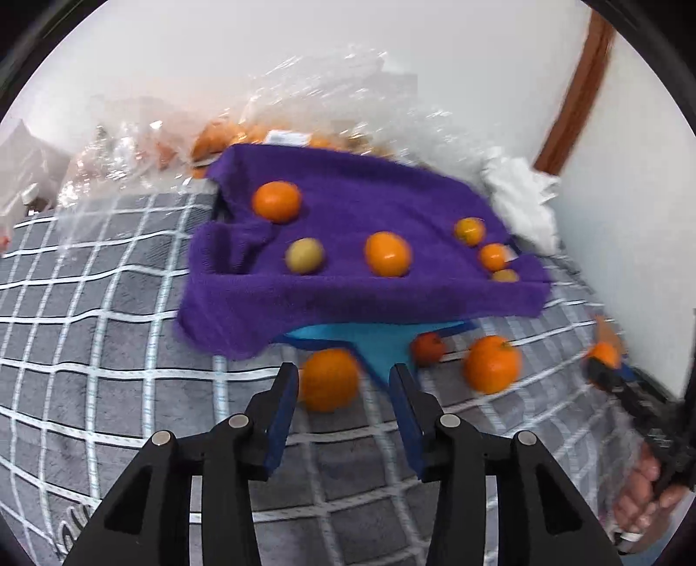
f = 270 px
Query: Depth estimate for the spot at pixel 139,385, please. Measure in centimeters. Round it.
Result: From the lens, the spot at pixel 139,385 is about 11 centimeters away.
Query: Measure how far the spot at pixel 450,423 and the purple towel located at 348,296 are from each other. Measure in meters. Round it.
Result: The direct distance between the spot at pixel 450,423 and the purple towel located at 348,296 works out to 0.10 meters.
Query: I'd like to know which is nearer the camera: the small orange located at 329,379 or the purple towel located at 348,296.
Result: Checking the small orange located at 329,379 against the purple towel located at 348,296, the one with less depth is the small orange.
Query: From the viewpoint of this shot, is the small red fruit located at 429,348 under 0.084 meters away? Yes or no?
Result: No.
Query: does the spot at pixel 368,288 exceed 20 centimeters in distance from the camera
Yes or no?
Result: No.
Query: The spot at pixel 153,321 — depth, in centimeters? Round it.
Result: From the viewpoint of this photo, the spot at pixel 153,321 is 14 centimeters away.
